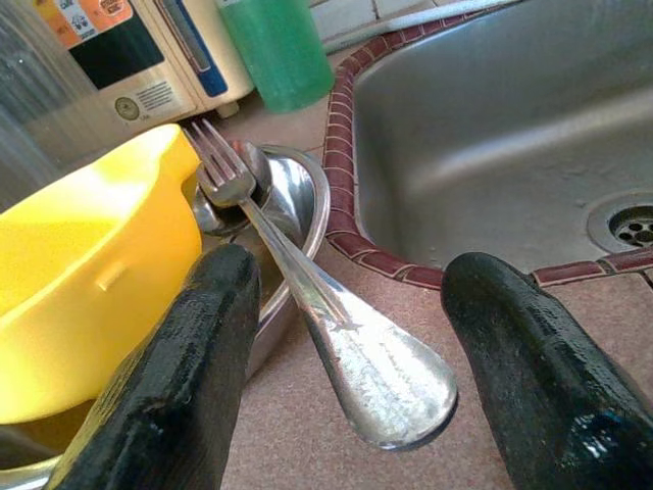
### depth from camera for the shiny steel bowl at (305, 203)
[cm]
17.7

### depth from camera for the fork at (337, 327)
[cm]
9.6

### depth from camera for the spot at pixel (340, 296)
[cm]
10.4

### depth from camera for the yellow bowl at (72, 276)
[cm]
10.8

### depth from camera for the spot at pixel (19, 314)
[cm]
10.2

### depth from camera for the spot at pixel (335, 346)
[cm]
9.2

